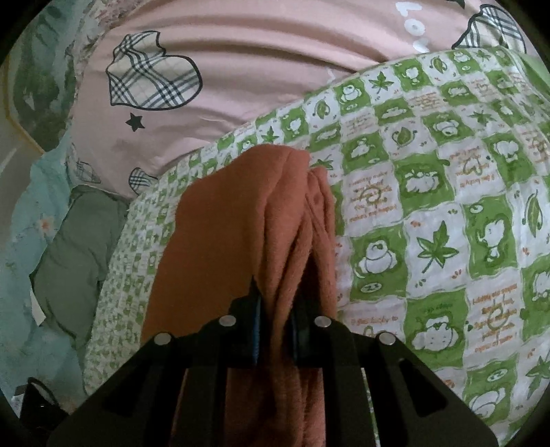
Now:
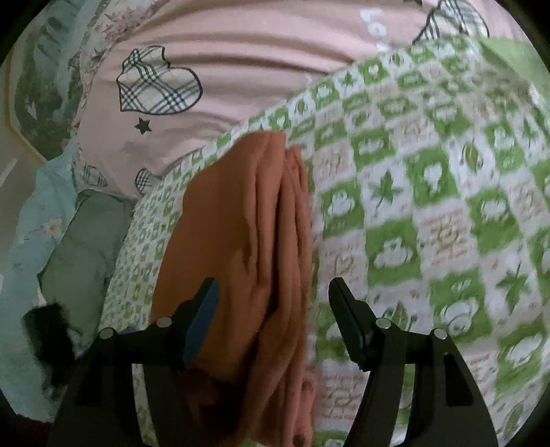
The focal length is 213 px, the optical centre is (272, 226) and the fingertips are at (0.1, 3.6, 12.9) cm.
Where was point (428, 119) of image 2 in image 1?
[489, 153]
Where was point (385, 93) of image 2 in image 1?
[429, 106]
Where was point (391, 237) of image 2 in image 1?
[437, 314]
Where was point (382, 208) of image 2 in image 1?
[431, 273]
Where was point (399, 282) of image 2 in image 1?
[436, 369]
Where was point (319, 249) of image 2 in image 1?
[344, 313]
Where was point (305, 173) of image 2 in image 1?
[331, 207]
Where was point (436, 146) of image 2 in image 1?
[500, 195]
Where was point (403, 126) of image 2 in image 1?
[461, 159]
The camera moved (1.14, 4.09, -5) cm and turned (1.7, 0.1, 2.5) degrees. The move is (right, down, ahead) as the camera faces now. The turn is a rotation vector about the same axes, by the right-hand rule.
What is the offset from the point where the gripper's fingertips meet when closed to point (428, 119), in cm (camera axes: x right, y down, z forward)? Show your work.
In image 1: (489, 153)
Lens distortion: too large to triangulate
Estimated depth ≈ 13.9 cm
Right of the camera ≈ 14.6 cm
Down from the camera ≈ -10.1 cm
From the fingertips = (right, down, depth) - fingertips = (14.6, -10.1, 13.9) - (0.1, 3.6, 12.9) = (14.5, -13.7, 1.0) cm
Would closing now pinch that exact spot? no
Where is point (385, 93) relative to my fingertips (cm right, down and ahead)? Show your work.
In image 1: (429, 106)
Lens distortion: too large to triangulate
Estimated depth ≈ 18.7 cm
Right of the camera ≈ 13.2 cm
Down from the camera ≈ -15.7 cm
From the fingertips = (right, down, depth) - fingertips = (13.2, -15.7, 18.7) - (0.1, 3.6, 12.9) = (13.1, -19.3, 5.8) cm
Would closing now pinch that exact spot? no
